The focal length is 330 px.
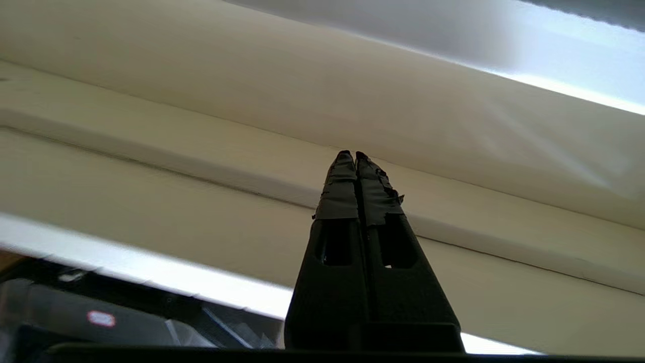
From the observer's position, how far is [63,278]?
429mm

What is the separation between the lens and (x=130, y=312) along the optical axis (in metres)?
0.41

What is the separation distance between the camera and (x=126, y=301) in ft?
1.37

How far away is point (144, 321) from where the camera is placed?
41.6cm

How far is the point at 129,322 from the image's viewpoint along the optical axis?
421 mm

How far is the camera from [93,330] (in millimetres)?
434

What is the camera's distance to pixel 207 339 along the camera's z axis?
417 mm
